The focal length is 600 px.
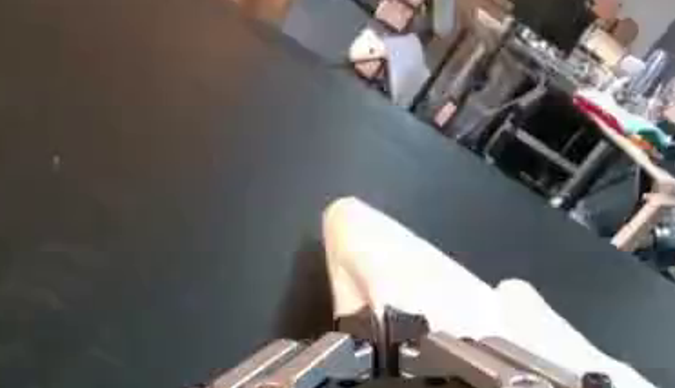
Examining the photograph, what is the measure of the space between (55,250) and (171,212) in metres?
0.062

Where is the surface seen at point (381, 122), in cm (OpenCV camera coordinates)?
(3.9, -6.4, 53.5)

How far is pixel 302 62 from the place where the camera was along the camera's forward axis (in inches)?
21.85

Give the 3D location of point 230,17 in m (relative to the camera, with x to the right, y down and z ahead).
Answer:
(-0.097, -0.160, 0.543)

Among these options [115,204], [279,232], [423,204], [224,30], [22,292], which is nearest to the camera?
[22,292]

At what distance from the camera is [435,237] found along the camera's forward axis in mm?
403

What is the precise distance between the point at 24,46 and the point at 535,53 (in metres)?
2.353

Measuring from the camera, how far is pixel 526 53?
2428 mm

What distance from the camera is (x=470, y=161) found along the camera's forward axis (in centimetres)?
58.6

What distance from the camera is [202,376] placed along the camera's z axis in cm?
20.9

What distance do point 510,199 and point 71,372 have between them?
1.488ft

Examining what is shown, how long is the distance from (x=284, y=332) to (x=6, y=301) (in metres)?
0.103

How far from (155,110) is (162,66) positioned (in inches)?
2.51

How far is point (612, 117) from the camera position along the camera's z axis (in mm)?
1885

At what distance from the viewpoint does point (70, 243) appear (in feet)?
0.735

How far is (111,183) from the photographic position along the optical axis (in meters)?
0.266

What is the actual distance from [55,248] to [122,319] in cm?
3.7

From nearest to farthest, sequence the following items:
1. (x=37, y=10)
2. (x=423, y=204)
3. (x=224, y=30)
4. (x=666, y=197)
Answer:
(x=37, y=10), (x=423, y=204), (x=224, y=30), (x=666, y=197)

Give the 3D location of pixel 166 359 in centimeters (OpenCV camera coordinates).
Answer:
(-5.8, 5.6, 20.6)

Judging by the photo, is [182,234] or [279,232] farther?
[279,232]

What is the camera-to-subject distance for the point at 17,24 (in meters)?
0.331

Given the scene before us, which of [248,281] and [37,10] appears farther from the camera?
[37,10]

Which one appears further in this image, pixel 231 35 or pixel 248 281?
pixel 231 35
